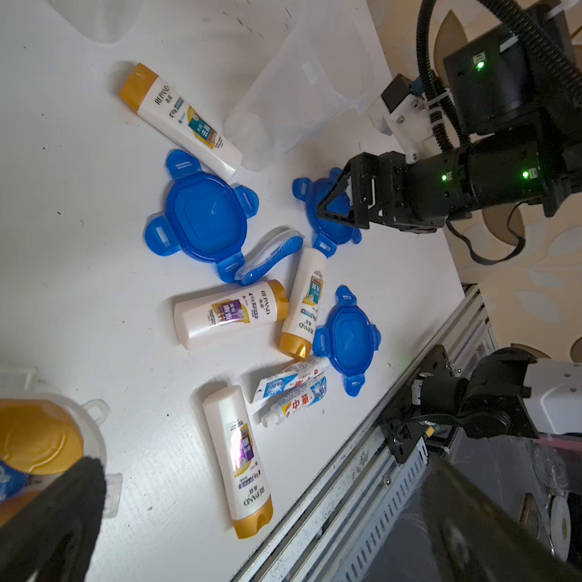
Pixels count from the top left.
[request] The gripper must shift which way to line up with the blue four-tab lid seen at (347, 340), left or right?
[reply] right
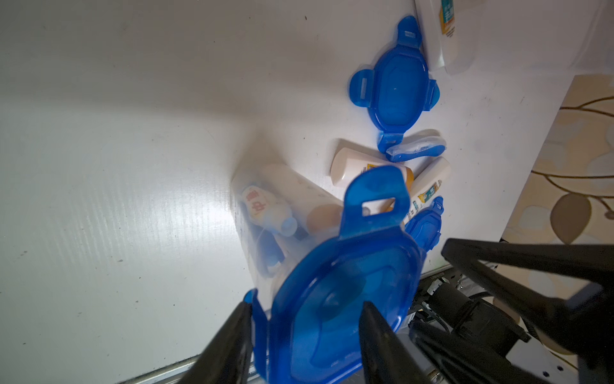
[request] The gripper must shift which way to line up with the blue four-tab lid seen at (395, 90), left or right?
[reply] right
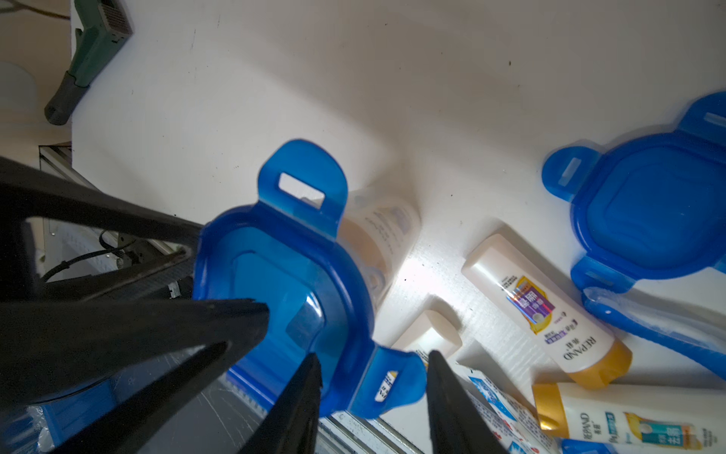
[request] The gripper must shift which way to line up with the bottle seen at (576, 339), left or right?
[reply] right
